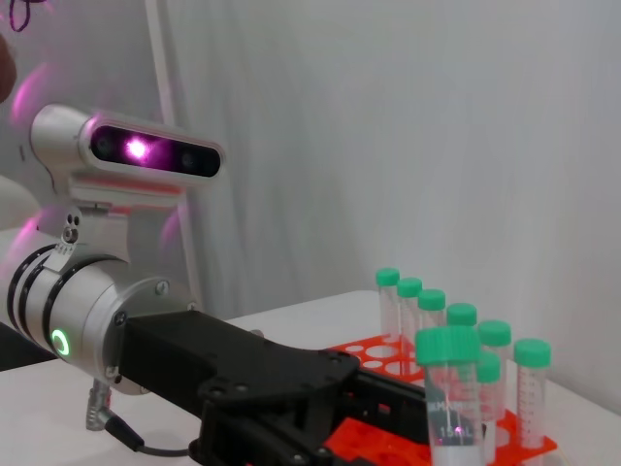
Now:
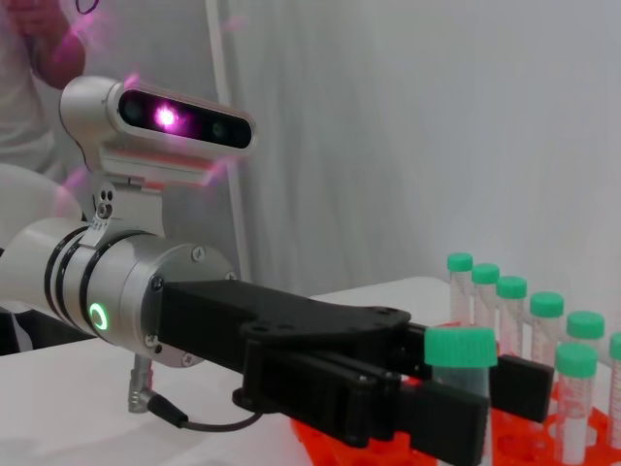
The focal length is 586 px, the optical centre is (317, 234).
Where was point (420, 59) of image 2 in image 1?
[351, 82]
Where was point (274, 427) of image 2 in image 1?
hidden
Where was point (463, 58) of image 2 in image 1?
[389, 82]
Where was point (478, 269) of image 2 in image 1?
[403, 283]
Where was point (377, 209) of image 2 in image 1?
[317, 225]
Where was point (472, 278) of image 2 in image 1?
[397, 292]
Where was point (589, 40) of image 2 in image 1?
[499, 66]
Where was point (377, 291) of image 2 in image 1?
[317, 306]
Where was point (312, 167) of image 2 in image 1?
[254, 184]
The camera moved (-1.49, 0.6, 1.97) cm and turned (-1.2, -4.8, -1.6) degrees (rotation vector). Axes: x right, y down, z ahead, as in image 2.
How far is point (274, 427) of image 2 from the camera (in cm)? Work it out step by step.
Same point in image 1: hidden, so can't triangulate
Estimated depth ≈ 48.3 cm
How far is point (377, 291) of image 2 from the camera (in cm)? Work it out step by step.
Same point in image 1: (317, 306)
Lens distortion: small
With the camera's turn undone = (317, 306) rotated by (1.2, 4.8, 1.6) degrees = (364, 294)
Shift in x = 364 − 377 = -13 px
Pixels from centre = 364 − 317 = 47 px
Depth = (focal length × move right − pixels from centre × move ahead) ÷ shift = (586 × (-1.49) − 47 × 1.97) ÷ (-13) = (-873.14 − 92.59) ÷ (-13) = -965.73 ÷ (-13) = 74.3 cm
